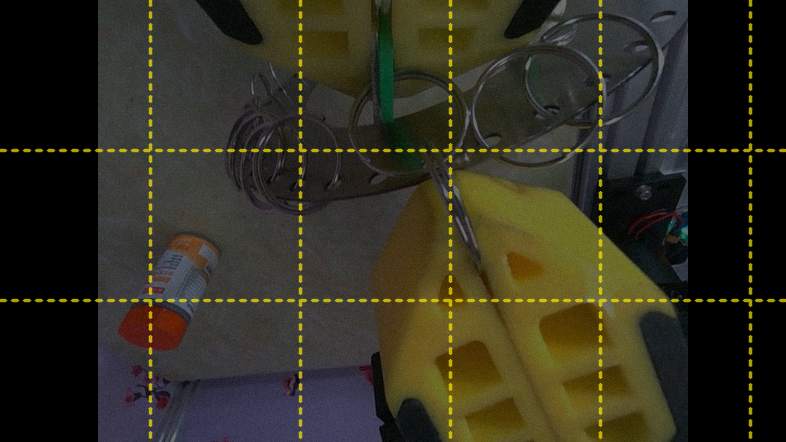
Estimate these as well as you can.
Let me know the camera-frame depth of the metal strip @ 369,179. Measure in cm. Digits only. 8.8
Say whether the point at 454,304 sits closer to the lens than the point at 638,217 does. Yes.
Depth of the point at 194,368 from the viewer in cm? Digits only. 63.9
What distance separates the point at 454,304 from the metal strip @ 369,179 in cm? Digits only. 4.1
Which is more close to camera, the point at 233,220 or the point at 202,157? point at 202,157
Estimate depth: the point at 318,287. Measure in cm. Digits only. 44.7
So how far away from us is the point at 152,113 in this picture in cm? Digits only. 28.1
